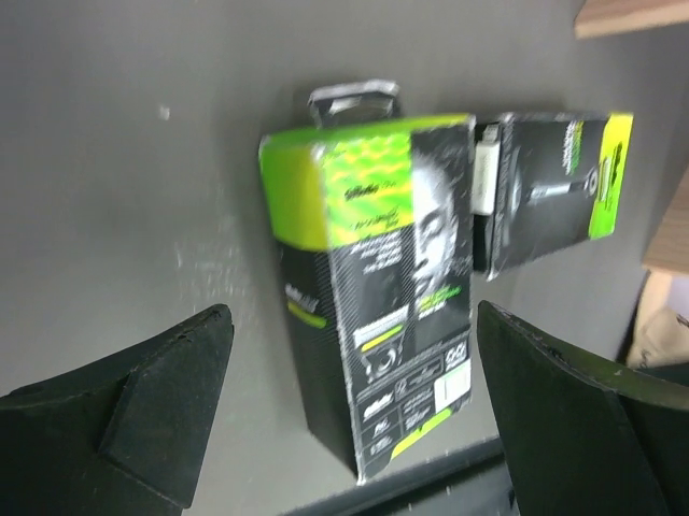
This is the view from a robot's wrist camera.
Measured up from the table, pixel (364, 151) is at five centimetres.
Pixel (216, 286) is zero centimetres above the table.
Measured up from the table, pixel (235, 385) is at zero centimetres.
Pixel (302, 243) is four centimetres above the table.
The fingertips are nine centimetres off the table.
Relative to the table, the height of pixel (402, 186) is five centimetres.
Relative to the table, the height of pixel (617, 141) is five centimetres.
